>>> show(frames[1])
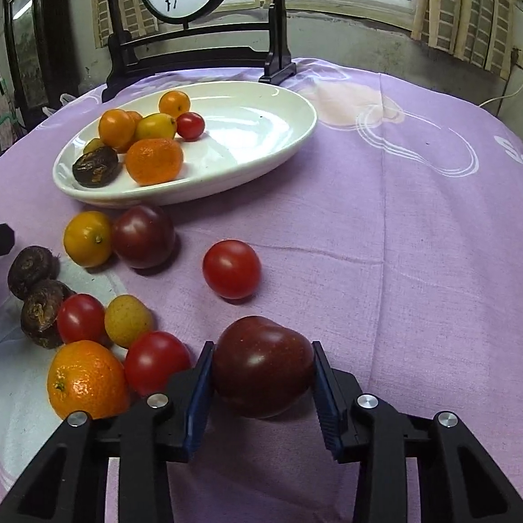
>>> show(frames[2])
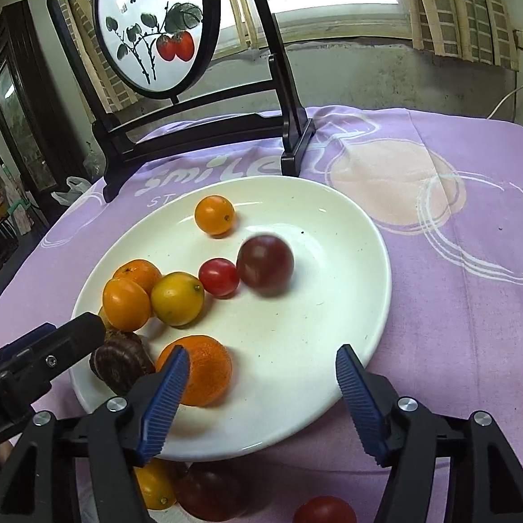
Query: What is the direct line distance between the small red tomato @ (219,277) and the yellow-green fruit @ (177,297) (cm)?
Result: 3.4
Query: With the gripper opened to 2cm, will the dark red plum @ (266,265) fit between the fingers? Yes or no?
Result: no
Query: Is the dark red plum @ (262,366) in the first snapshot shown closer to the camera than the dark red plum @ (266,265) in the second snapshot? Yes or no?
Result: yes
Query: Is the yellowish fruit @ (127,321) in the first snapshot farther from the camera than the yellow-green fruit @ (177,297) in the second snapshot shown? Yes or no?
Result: no
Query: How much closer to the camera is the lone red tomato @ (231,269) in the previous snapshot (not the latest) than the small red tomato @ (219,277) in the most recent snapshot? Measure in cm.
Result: 6.3
